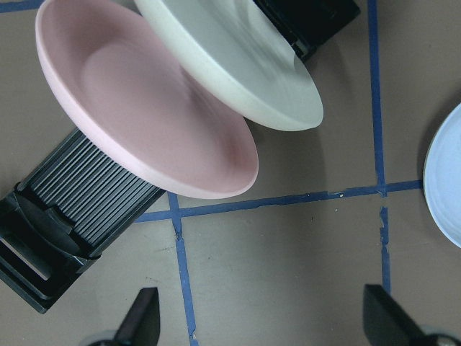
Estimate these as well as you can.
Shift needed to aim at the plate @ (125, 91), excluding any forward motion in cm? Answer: left 9.4 cm; up 11.0 cm
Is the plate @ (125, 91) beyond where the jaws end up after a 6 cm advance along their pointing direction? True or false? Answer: true
